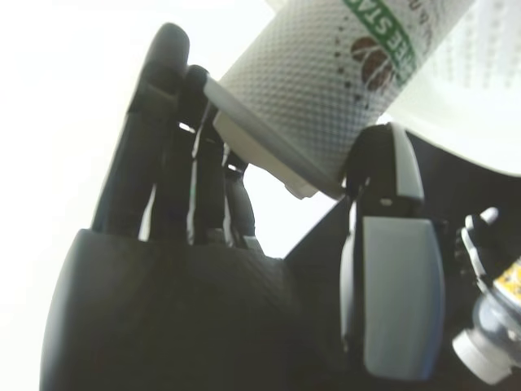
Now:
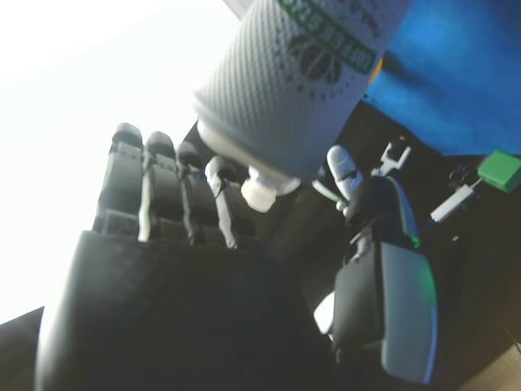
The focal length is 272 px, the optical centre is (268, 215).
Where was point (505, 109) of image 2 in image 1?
out of view
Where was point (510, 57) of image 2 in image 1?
out of view
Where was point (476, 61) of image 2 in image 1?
out of view
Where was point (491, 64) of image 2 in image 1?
out of view
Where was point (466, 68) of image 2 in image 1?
out of view
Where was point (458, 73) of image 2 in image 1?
out of view
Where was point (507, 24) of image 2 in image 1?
out of view
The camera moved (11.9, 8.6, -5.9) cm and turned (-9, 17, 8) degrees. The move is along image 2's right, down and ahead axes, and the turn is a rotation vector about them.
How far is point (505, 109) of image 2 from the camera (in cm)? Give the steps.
Same point in image 1: out of view, so can't triangulate
Depth by eye ≈ 20.7 cm
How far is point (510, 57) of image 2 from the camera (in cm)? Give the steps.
Same point in image 1: out of view, so can't triangulate
Depth by eye ≈ 15.4 cm
